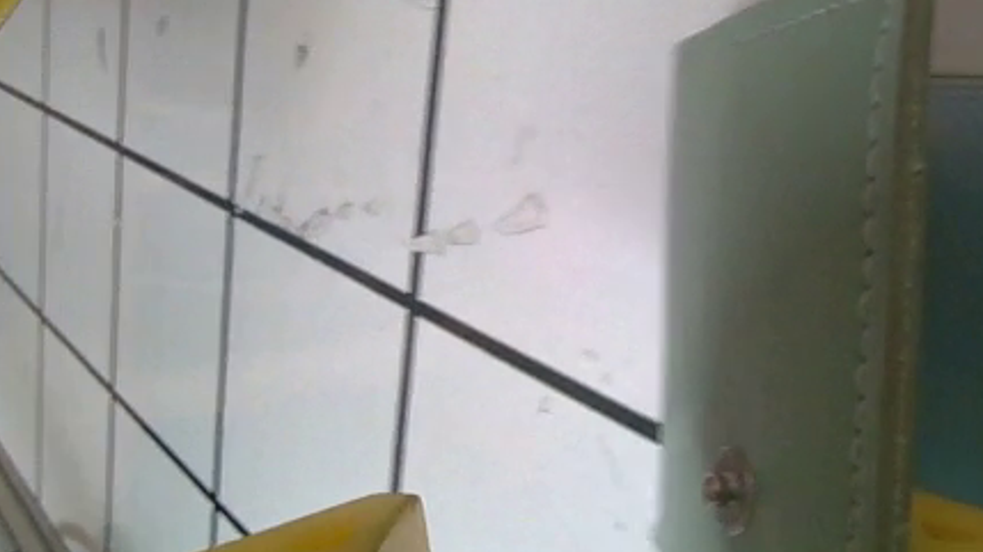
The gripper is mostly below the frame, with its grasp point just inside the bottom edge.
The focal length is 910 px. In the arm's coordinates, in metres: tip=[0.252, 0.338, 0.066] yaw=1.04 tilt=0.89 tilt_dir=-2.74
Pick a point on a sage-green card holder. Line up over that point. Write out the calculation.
Sage-green card holder: at (771, 363)
Spot straight below the gripper: (885, 440)
Error right in the image ~ 0.009 m (measured parallel to the ground, though from here the point appears left of the landing spot)
Error up in the image ~ 0.017 m
Image right, in the arm's axes = (cos(yaw), sin(yaw)) = (cos(1.04), sin(1.04)) = (0.506, 0.862)
Image up, in the arm's axes = (-sin(yaw), cos(yaw)) = (-0.862, 0.506)
Move = error right * image right + error up * image up = 0.009 * (0.506, 0.862) + 0.017 * (-0.862, 0.506) = (-0.010, 0.016) m
New position = tip + move = (0.252, 0.338) + (-0.010, 0.016) = (0.242, 0.354) m
Length of the move = sqrt((-0.010)**2 + 0.016**2) = 0.019 m
Lined up to begin with (within 0.02 m)? 0.019 < 0.02, so yes
